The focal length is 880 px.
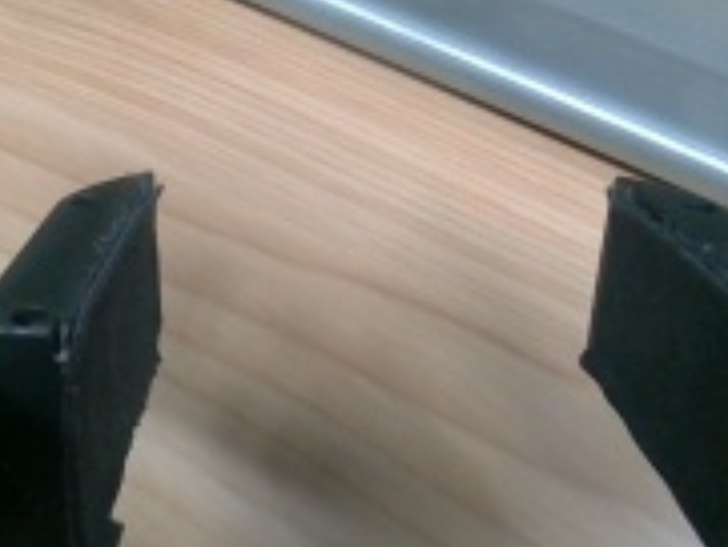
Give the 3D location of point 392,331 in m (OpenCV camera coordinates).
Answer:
(0.004, 0.009, 0.139)

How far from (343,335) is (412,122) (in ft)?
0.148

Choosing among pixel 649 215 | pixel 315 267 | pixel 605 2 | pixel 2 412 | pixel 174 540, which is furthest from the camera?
pixel 605 2

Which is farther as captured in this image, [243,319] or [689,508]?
[243,319]

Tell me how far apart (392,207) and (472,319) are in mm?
24

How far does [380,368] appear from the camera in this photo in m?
0.136

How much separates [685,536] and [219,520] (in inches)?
2.59

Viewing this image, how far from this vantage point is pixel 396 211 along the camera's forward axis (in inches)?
5.92

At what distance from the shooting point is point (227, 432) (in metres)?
0.128

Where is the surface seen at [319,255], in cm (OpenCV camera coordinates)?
(-0.8, -0.3, 14.4)

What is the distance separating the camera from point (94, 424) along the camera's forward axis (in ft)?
0.242

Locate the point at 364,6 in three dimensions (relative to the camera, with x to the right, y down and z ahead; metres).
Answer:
(0.000, -0.051, 0.163)

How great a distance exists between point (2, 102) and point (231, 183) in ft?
0.148

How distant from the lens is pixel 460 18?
166mm

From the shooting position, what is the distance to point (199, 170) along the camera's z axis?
14.9 centimetres

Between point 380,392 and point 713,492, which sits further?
point 380,392

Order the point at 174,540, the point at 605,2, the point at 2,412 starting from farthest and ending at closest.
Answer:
the point at 605,2
the point at 174,540
the point at 2,412

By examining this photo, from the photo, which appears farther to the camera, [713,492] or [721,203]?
[721,203]

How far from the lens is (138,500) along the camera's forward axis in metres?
0.121

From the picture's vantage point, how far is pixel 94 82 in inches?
6.12

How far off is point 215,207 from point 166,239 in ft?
0.033

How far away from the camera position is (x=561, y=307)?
0.478 feet

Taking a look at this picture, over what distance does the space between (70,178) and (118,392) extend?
2.91 inches
